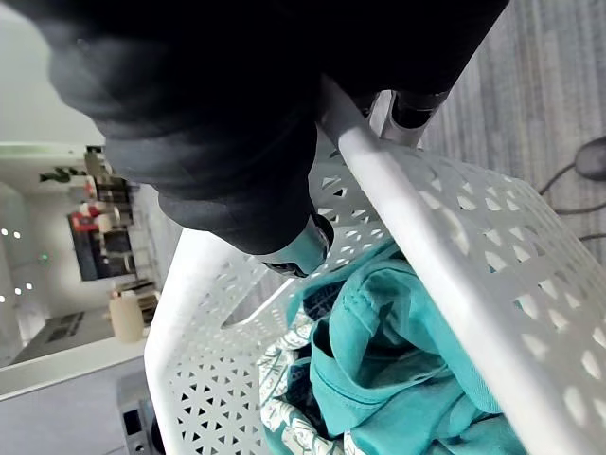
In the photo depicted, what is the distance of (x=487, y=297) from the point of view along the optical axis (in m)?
0.062

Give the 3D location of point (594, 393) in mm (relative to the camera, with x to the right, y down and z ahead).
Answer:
(66, 34, 61)

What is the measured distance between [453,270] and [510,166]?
68.6 cm

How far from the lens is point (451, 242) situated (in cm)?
6.7

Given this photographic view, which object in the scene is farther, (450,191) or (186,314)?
(186,314)

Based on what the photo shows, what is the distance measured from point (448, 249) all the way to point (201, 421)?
227mm

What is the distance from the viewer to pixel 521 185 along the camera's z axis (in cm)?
16.6

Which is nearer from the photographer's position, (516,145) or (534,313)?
(534,313)

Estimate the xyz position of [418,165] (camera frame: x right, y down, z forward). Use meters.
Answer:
(0.036, -0.021, 0.084)

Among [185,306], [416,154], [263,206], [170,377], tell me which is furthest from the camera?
[170,377]

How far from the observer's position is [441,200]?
8.0 cm

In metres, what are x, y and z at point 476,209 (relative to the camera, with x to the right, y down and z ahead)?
(0.058, -0.009, 0.092)

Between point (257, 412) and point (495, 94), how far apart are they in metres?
0.725

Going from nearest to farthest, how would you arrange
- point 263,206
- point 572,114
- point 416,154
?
point 263,206 → point 416,154 → point 572,114

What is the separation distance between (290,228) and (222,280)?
0.068m

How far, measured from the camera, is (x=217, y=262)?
0.124m

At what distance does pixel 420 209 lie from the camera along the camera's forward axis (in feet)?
0.222

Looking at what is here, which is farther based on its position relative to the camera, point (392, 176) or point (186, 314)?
point (186, 314)

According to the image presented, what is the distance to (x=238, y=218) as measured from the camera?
0.069 meters

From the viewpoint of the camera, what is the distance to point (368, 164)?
7.4 cm

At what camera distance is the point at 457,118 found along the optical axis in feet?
2.186

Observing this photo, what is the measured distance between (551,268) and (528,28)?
68.7 centimetres
